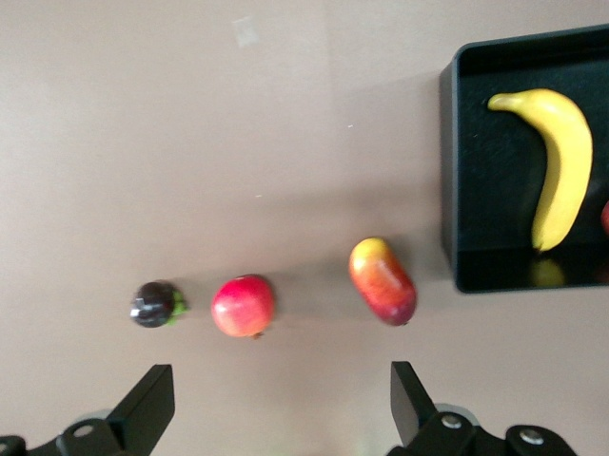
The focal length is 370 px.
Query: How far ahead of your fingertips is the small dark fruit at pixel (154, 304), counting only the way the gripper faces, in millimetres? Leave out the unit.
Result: 314
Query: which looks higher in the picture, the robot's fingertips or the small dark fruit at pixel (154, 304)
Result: The small dark fruit at pixel (154, 304).
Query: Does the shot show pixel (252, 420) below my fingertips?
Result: Yes.
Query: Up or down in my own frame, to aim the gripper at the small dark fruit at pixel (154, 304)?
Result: down
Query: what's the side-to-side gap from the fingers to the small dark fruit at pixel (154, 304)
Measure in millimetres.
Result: left by 191
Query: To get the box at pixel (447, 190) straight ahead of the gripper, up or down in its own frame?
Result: up
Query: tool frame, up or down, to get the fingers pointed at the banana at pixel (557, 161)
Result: up
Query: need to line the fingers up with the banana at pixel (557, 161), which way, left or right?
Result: right
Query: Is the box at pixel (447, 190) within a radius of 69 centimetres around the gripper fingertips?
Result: Yes.
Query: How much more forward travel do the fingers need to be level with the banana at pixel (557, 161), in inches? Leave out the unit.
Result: 10.0
